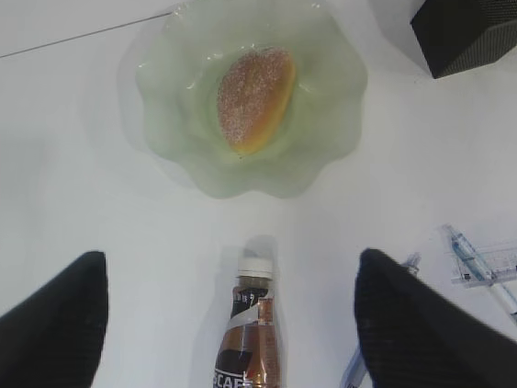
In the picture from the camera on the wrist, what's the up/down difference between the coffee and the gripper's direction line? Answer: Down 21.1 cm
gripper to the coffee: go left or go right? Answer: Right
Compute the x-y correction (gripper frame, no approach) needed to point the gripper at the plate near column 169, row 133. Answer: Left 5.7 cm / down 5.8 cm
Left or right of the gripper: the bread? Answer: Right
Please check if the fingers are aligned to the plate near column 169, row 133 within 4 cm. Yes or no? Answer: No
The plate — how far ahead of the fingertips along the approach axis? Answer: 31.9 cm
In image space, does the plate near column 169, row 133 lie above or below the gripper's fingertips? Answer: Above
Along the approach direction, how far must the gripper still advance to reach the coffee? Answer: 19.4 cm
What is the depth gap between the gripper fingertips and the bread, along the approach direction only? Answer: 30.5 cm
